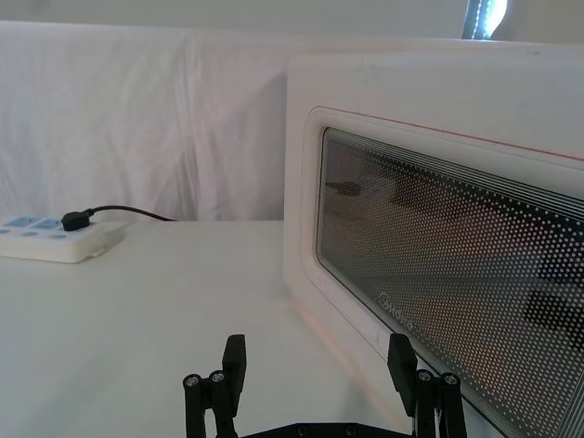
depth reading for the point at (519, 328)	0.177 m.
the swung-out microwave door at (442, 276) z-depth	0.216 m.
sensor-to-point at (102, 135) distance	0.616 m.
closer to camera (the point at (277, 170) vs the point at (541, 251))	The point at (541, 251).
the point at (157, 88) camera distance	0.603 m.
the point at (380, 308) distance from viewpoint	0.275 m.
